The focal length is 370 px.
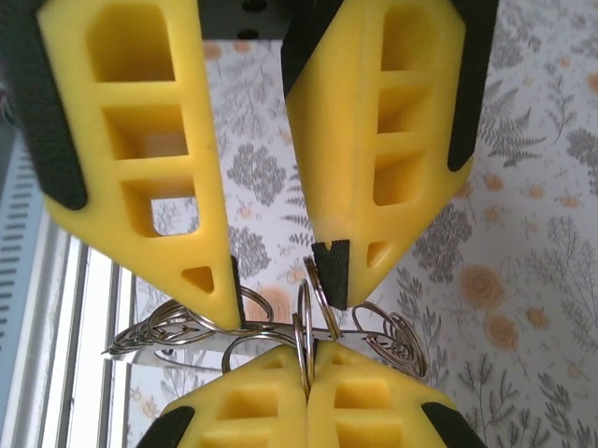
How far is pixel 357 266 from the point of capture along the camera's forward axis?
0.238 feet

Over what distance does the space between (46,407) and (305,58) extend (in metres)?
0.332

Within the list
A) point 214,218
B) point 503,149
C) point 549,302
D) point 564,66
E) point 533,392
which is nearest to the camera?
point 214,218

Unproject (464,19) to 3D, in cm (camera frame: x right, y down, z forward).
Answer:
(2.8, -3.5, 6.1)

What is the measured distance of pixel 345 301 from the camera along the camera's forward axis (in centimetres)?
7.6

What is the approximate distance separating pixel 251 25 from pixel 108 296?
291mm

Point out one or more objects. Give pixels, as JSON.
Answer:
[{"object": "keyring", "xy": [305, 312]}]

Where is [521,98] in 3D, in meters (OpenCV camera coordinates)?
(0.262, -0.149, 0.430)

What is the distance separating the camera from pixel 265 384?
7.1 centimetres

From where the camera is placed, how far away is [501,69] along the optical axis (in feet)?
1.470

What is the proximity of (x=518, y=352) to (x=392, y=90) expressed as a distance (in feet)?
1.077

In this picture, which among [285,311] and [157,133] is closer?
[157,133]

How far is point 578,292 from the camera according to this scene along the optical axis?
334 millimetres

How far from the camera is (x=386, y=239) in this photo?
0.236ft

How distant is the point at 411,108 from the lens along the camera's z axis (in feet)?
0.225

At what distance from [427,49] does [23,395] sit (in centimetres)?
36.4

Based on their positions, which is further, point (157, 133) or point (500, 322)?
point (500, 322)

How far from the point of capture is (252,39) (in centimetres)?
10.7
